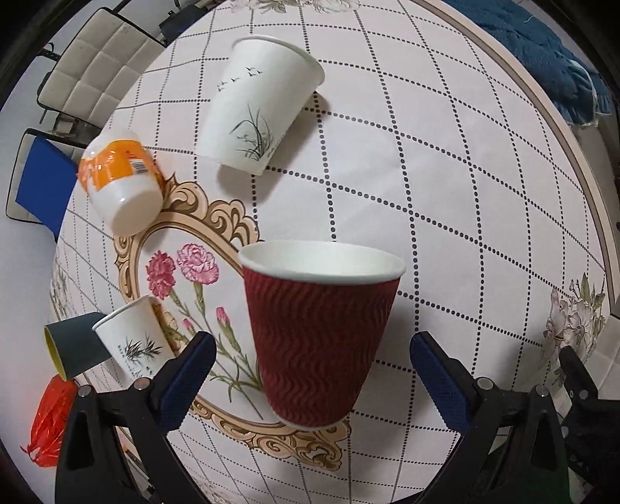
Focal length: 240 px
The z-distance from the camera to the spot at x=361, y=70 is 149mm.
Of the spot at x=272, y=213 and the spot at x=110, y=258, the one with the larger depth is the spot at x=110, y=258.
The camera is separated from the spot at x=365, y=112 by 154mm.
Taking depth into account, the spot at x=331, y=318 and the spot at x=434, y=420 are 183mm apart.
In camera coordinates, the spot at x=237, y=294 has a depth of 187mm.
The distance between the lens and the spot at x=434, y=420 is 168mm.
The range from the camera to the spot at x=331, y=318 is 95mm.
